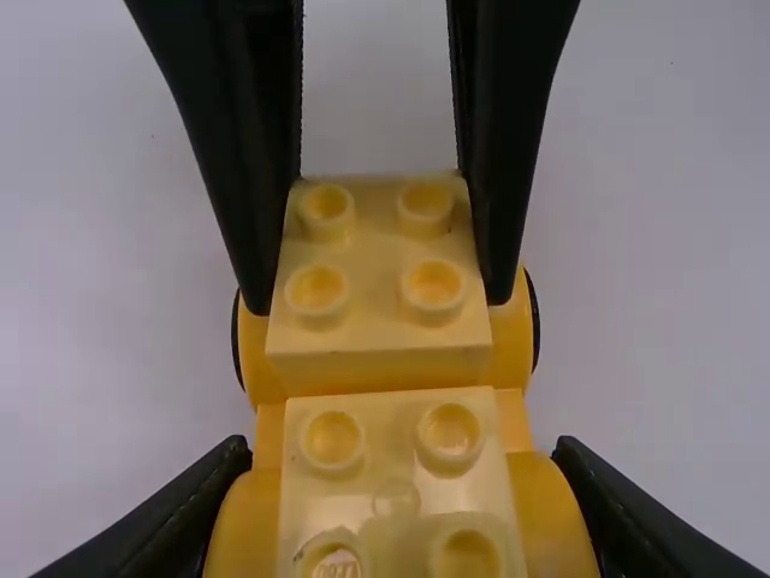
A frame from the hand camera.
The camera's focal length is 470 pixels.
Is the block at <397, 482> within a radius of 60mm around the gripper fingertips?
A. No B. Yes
B.
